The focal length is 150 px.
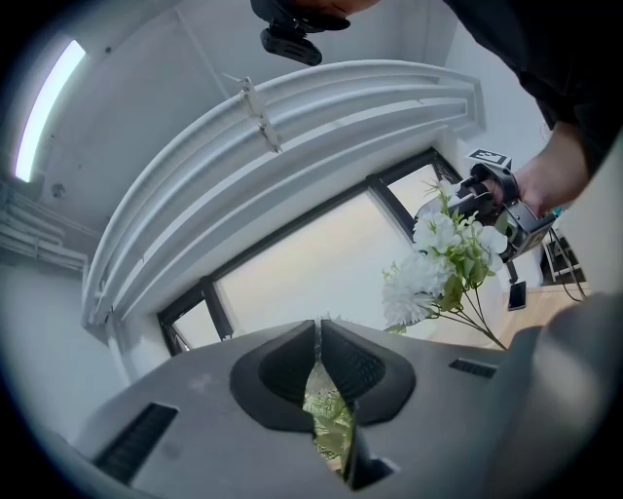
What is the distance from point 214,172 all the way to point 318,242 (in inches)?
31.74

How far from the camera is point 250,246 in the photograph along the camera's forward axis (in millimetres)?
1077

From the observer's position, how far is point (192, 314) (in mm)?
1111

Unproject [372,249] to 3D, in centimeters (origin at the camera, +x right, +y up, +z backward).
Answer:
(43.7, 0.3, -104.6)

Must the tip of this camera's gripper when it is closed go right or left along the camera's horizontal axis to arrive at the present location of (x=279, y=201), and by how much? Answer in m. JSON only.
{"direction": "left", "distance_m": 0.207}

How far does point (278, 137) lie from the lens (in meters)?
0.652

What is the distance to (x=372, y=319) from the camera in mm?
939

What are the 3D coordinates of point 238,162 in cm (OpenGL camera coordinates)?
(-39.2, 45.3, -64.9)

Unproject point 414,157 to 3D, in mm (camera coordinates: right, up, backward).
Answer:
(937, 859, -1078)

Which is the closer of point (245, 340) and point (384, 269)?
point (245, 340)

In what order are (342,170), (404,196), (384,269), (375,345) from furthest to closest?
1. (404,196)
2. (384,269)
3. (342,170)
4. (375,345)

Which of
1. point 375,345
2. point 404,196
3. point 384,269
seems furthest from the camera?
point 404,196

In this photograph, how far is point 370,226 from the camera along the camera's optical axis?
3.560 ft

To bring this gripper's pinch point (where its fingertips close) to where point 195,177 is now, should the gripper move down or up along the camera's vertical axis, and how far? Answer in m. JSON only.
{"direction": "up", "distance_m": 0.418}

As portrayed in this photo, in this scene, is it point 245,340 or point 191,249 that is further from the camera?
point 191,249

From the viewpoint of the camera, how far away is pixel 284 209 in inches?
35.59

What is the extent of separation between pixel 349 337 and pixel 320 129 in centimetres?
103.4

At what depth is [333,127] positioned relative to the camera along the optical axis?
0.771m

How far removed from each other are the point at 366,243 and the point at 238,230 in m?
0.882

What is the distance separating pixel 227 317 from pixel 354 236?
48.09 inches

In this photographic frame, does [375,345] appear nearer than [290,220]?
Yes

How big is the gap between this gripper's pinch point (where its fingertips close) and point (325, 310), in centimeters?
96.5

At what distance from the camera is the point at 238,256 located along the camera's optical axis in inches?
42.68

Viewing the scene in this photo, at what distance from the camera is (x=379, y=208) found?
1.109 meters

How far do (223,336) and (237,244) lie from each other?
752mm

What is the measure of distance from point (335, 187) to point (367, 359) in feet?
3.463

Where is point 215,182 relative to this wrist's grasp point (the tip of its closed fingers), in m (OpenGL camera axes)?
(-0.537, 0.415, -0.559)
